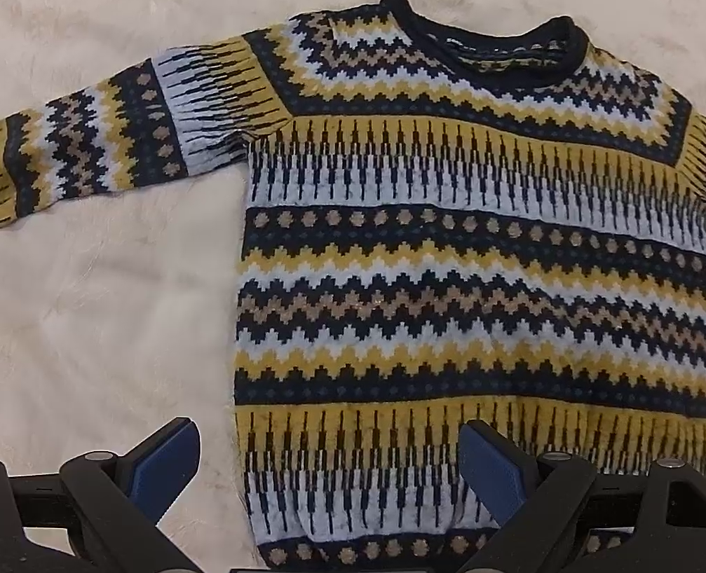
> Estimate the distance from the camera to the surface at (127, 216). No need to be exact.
0.35 meters or so.
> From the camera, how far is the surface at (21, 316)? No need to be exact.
Estimated at 0.32 meters.
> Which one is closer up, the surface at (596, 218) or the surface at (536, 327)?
The surface at (536, 327), by the look of it.
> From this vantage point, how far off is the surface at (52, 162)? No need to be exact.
Estimated at 0.35 meters.
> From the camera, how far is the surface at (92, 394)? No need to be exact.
0.31 meters from the camera.
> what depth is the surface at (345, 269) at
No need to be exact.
Close to 0.34 meters.
